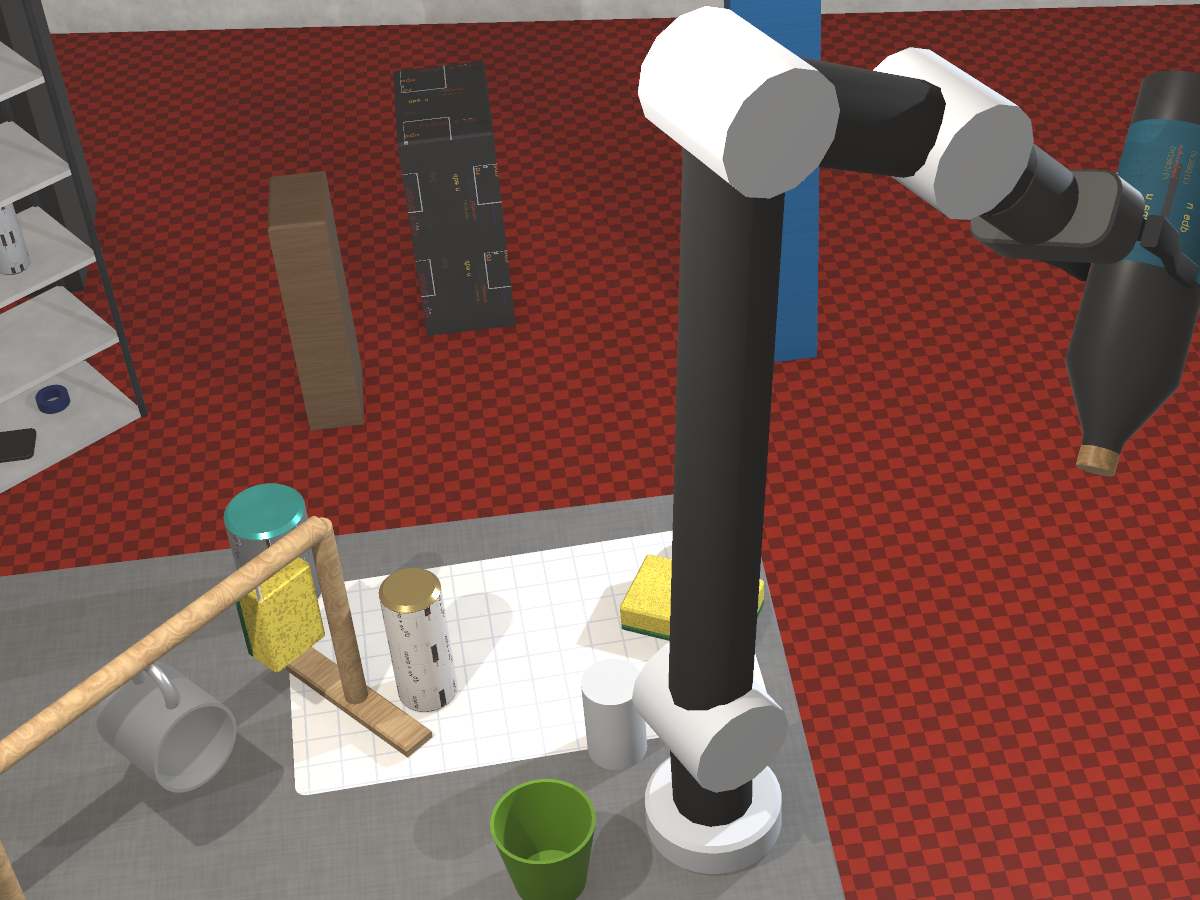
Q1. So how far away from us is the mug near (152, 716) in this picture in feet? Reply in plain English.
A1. The distance from the camera to the mug near (152, 716) is 5 feet.

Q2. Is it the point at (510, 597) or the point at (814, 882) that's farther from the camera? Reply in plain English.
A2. From the camera's viewpoint, the farther of the point at (510, 597) and the point at (814, 882) is the point at (510, 597).

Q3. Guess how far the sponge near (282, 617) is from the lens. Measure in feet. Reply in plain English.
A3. The image puts the sponge near (282, 617) at a depth of 5 feet.

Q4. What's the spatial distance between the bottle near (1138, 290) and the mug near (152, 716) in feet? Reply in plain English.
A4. The distance of the bottle near (1138, 290) from the mug near (152, 716) is about 3 feet.

